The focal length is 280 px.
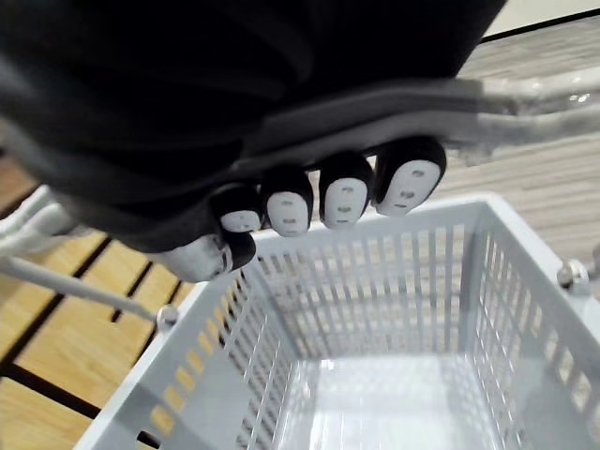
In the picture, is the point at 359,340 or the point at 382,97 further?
the point at 359,340

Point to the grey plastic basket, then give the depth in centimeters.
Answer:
(375, 282), 31.0 centimeters

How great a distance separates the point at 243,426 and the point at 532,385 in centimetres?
23.6

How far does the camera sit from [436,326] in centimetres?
32.2

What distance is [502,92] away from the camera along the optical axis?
0.214 ft

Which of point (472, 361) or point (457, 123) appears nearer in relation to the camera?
point (457, 123)

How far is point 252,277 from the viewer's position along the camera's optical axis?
0.318m

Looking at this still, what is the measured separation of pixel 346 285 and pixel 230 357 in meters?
0.143

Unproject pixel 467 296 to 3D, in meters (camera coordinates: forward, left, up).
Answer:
(0.284, -0.176, -0.062)

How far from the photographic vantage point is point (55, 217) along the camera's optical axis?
3.56 inches

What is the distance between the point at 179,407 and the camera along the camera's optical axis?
204 mm

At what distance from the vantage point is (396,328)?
13.23 inches

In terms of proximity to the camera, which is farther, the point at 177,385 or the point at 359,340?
the point at 359,340

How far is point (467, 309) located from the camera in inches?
11.52

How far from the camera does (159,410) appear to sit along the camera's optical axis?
18.9cm

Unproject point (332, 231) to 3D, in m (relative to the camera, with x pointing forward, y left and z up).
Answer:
(0.285, -0.040, 0.004)

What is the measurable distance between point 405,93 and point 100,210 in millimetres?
74

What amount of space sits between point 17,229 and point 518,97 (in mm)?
160
